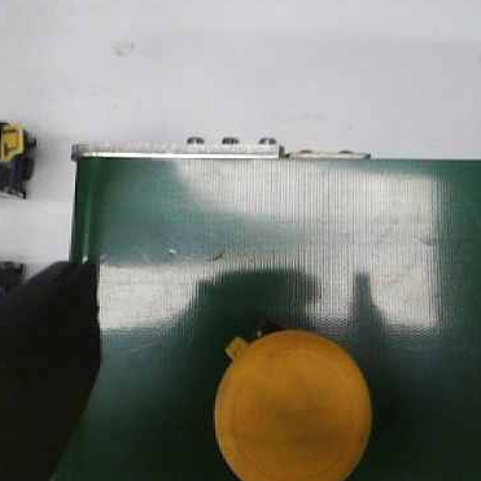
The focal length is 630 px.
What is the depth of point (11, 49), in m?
0.31
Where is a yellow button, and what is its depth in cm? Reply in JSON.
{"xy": [292, 418], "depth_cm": 15.4}
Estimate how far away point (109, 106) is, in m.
0.31
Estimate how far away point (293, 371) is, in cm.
15.7
